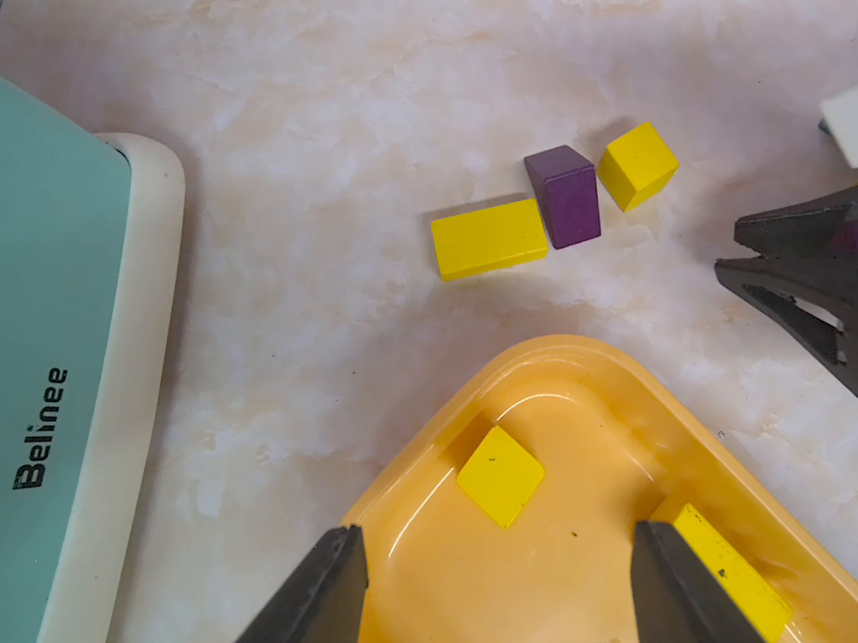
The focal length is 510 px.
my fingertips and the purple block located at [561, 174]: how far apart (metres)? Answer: I estimate 0.205 metres.
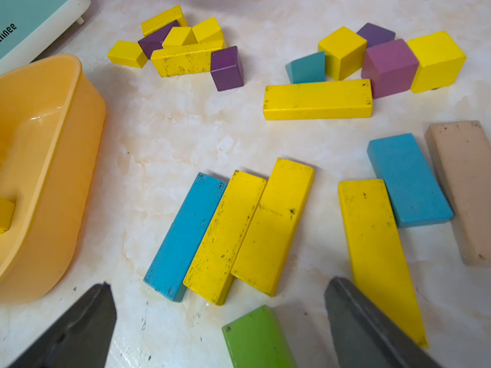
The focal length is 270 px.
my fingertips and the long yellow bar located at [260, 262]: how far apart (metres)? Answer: I estimate 0.093 metres.
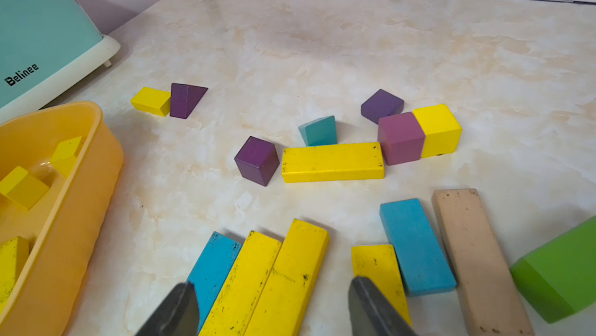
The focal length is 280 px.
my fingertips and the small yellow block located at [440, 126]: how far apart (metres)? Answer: I estimate 0.210 metres.
